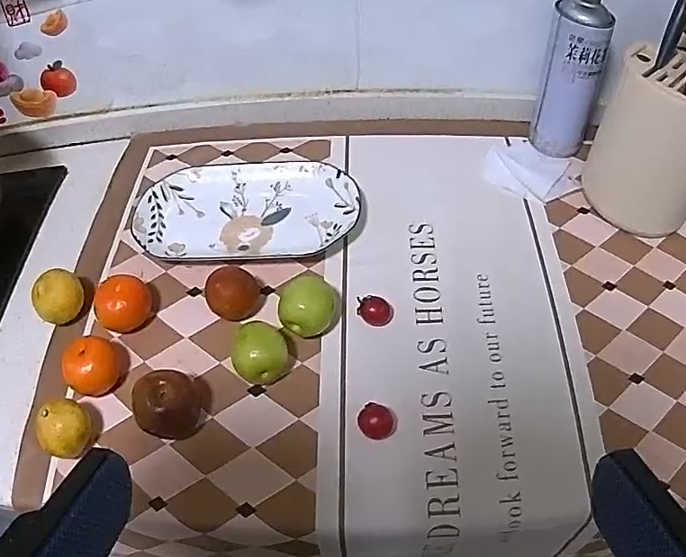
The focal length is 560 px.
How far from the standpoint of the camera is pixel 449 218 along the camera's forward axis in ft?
2.172

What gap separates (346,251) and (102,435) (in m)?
0.335

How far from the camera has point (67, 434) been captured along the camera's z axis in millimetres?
460

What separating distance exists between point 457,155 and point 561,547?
511 millimetres

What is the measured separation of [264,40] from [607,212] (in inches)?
19.77

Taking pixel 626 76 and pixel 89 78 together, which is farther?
pixel 89 78

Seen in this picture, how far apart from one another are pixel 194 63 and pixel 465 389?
0.561m

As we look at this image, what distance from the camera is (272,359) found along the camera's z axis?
51.1 centimetres

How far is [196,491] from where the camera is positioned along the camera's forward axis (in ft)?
1.528

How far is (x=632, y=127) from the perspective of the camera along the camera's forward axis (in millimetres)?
553

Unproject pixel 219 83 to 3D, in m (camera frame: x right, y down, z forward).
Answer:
(-0.178, -0.280, 0.750)

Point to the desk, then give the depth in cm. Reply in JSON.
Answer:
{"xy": [679, 312], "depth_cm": 56.0}

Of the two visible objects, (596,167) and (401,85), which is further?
(401,85)

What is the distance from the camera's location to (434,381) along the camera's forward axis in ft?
1.731

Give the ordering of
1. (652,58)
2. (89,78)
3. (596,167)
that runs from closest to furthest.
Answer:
(652,58) < (596,167) < (89,78)

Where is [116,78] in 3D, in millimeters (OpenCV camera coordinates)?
(-334, -295, 735)

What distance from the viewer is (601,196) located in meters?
0.642

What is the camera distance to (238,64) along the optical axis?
72.6 centimetres
